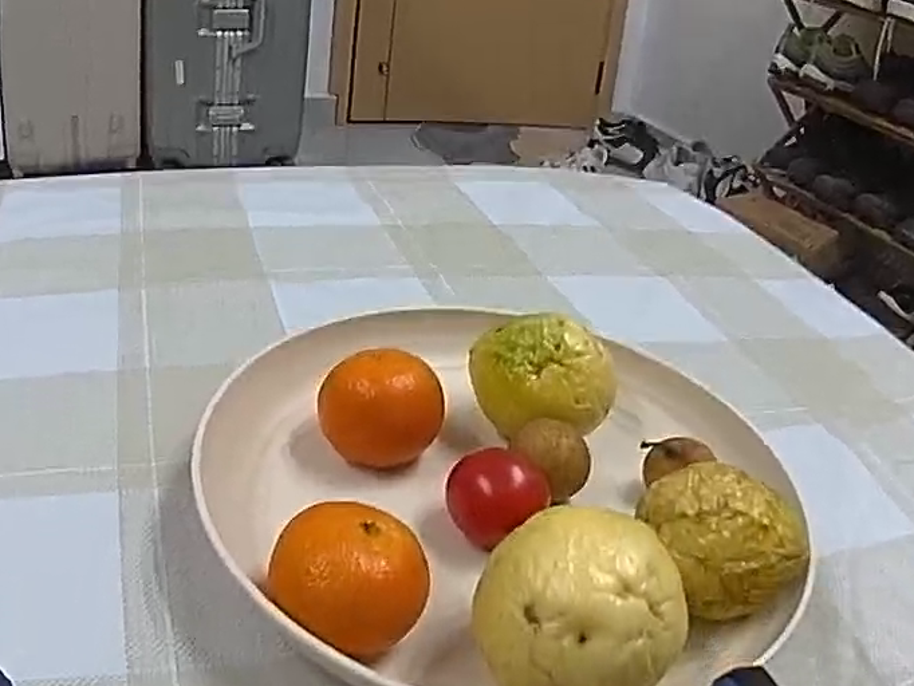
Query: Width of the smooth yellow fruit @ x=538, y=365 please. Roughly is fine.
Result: around 58 mm
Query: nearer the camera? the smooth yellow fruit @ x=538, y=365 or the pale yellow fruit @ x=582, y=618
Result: the pale yellow fruit
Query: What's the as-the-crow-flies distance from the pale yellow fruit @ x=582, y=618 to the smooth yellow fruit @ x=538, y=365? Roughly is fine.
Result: around 139 mm
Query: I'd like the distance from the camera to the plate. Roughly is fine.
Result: around 310 mm
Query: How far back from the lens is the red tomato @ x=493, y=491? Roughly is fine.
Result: around 274 mm
